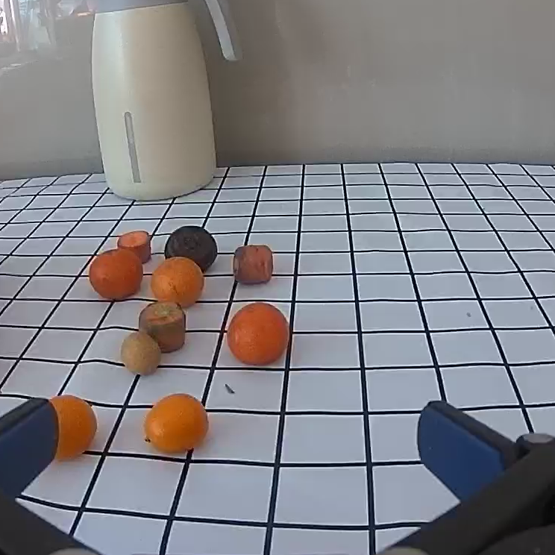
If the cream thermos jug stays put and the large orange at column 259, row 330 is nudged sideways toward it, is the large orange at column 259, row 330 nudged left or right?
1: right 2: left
2

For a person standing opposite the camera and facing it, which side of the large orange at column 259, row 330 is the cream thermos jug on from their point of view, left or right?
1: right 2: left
1

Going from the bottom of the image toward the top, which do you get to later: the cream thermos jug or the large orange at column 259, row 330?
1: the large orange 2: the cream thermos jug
2

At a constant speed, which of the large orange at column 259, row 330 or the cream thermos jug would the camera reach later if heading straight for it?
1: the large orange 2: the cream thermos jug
2

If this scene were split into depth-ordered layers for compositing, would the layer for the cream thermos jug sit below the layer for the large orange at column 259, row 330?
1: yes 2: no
1

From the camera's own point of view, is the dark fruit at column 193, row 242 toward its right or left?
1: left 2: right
1

